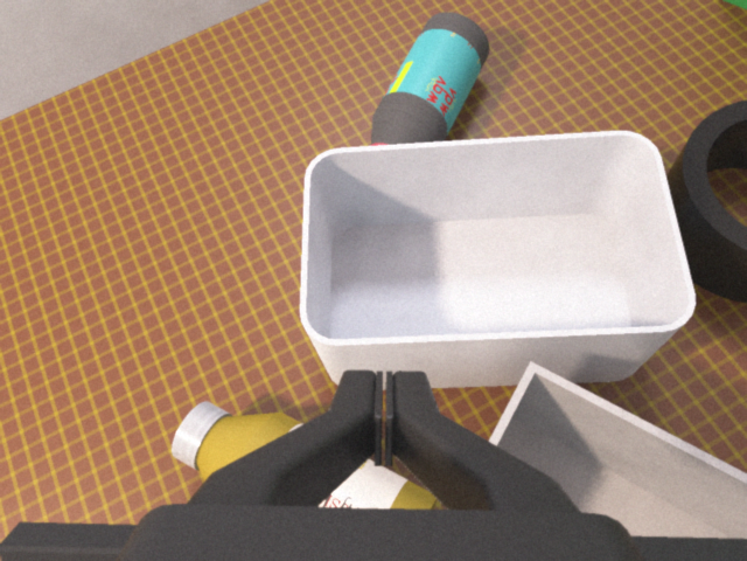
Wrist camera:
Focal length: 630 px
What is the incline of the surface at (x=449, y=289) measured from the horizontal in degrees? 0°
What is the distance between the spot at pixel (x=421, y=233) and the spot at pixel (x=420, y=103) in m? 0.074 m
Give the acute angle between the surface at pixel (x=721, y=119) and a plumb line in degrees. 90°
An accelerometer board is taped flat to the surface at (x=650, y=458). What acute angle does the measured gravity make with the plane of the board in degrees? 0°
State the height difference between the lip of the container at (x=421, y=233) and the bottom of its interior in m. 0.073 m
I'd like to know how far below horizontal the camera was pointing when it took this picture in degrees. 65°
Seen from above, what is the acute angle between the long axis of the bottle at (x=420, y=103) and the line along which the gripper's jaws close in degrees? 65°
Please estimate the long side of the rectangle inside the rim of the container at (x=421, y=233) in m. 0.163 m
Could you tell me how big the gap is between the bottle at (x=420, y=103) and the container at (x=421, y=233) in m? 0.011 m
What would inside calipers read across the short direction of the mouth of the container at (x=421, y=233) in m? 0.097 m
